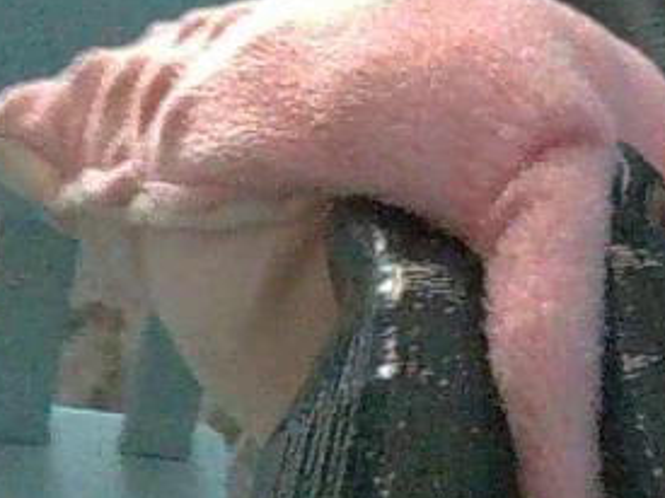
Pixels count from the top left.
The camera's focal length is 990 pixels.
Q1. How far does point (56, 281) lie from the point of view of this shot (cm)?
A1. ~60.1 cm

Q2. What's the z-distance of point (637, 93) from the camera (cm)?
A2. ~10.7 cm

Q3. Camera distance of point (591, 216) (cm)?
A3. ~7.1 cm

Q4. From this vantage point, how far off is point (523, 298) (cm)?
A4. ~6.7 cm

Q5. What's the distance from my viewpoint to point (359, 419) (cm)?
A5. ~6.4 cm

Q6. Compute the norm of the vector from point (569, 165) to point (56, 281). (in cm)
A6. ~55.6 cm

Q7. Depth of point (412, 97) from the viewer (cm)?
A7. ~8.1 cm

